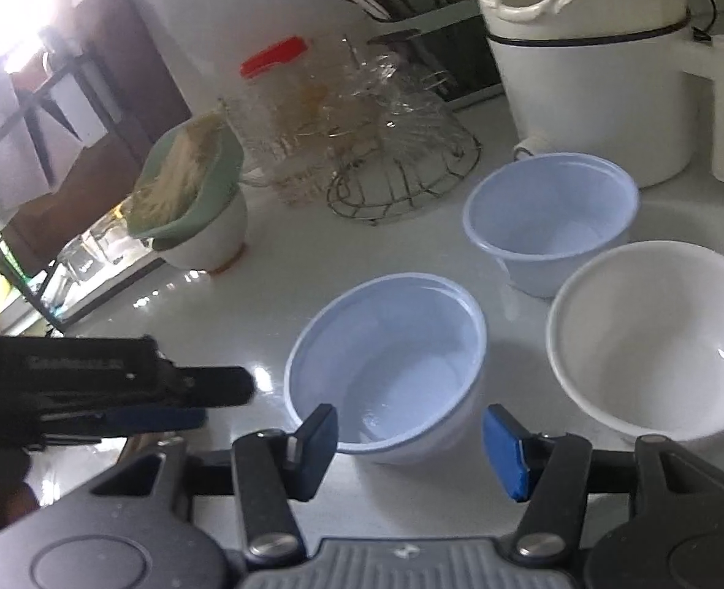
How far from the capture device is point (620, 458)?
7.9 centimetres

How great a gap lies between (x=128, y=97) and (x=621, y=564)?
0.64 m

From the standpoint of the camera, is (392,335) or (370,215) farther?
(370,215)

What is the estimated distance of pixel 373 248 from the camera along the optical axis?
39.8 cm

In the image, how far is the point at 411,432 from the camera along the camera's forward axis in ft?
0.67

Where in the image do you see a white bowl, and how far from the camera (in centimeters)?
[214, 241], 44.3 centimeters

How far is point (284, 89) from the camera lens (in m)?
0.49

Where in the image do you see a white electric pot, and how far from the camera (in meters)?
[597, 72], 0.249 meters

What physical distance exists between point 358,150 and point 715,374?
42.0 centimetres

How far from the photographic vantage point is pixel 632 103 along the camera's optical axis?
25.6 cm

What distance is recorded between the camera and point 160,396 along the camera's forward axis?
151mm

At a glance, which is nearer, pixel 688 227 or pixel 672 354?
pixel 672 354

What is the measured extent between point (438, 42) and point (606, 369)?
0.43 m

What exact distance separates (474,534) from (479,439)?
5.5 centimetres

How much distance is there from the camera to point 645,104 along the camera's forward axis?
0.26 metres

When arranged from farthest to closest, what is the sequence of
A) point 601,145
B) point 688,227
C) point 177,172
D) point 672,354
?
point 177,172 → point 601,145 → point 688,227 → point 672,354

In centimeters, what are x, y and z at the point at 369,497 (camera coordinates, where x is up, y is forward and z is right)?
(-11.3, 23.6, 0.3)

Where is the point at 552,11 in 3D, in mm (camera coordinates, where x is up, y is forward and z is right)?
(184, 232, 117)

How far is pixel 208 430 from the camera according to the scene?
1.067 ft
